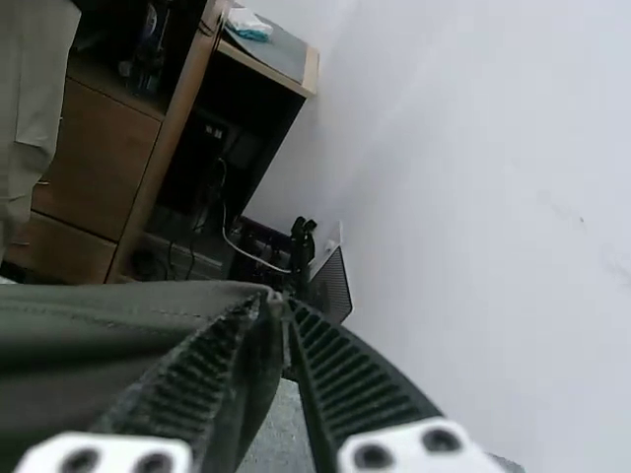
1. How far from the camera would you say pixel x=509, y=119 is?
26.9 in
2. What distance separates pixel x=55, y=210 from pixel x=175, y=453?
35.4 in
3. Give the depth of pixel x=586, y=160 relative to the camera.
21.0 in
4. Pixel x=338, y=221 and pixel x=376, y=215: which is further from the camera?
pixel x=338, y=221
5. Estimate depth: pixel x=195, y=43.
28.8 in
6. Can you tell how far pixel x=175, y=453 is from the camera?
2.9 in
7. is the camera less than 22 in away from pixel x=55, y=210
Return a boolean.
false
